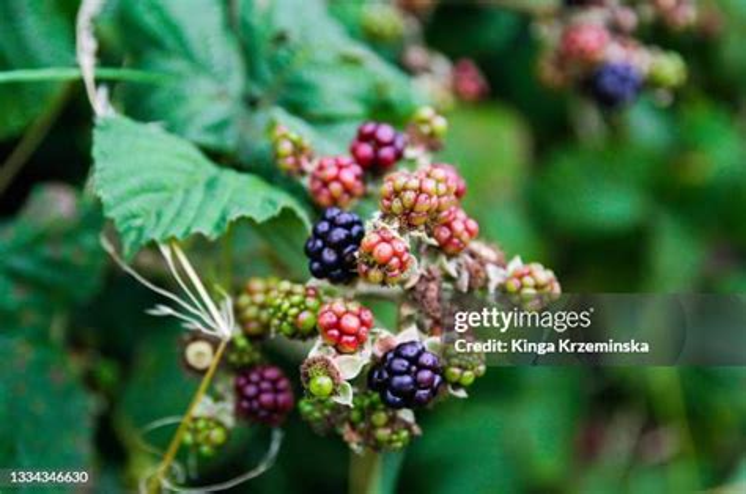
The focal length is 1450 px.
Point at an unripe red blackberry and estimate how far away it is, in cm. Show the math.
Location: (417, 197)
Opposite edges: (381, 203), (455, 191)
Size in the image = sqrt((455 - 381)^2 + (203 - 191)^2) = 75 px
Real size: about 1.6 cm
Distance = focal length * real size / size in the image = 1450 * 1.6 / 75 = 30.9 cm
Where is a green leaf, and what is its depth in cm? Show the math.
Location: (173, 186)
Opposite edges: (95, 164), (307, 224)
Size in the image = sqrt((307 - 95)^2 + (224 - 164)^2) = 220 px
Real size: about 5.1 cm
Distance = focal length * real size / size in the image = 1450 * 5.1 / 220 = 33.6 cm
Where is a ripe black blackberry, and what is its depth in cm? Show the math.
Location: (406, 376)
Opposite edges: (372, 389), (439, 362)
Size in the image = sqrt((439 - 372)^2 + (389 - 362)^2) = 72 px
Real size: about 1.5 cm
Distance = focal length * real size / size in the image = 1450 * 1.5 / 72 = 30.2 cm
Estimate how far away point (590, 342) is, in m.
0.355
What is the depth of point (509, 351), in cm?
33.9
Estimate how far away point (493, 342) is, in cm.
33.4
